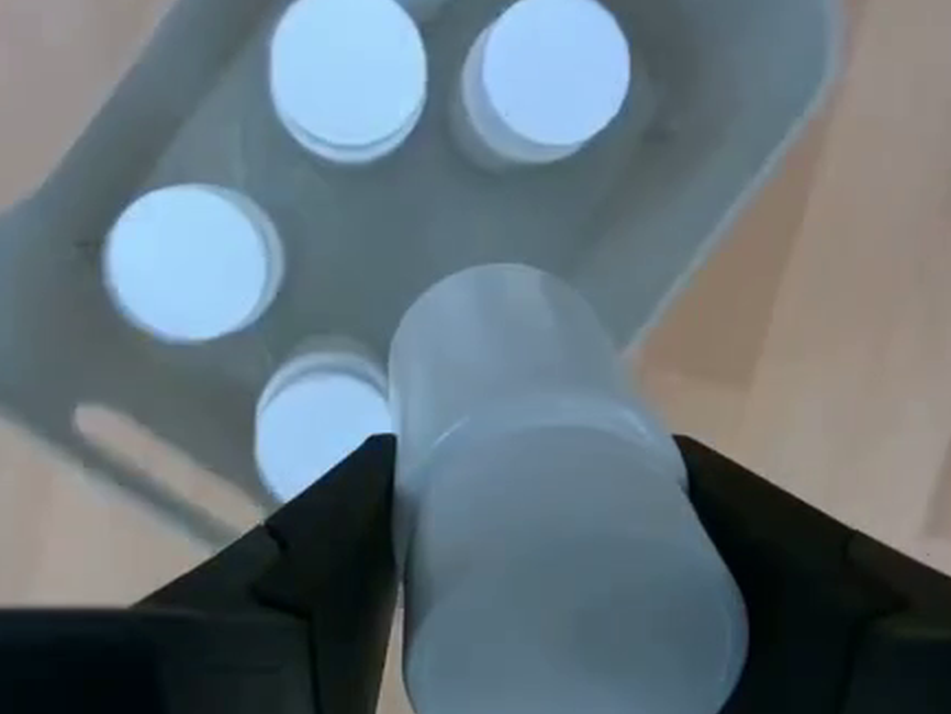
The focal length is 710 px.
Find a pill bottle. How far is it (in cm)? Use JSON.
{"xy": [550, 515], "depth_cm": 7.4}
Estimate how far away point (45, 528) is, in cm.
24.4
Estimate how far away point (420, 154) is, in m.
0.243
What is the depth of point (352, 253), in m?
0.245
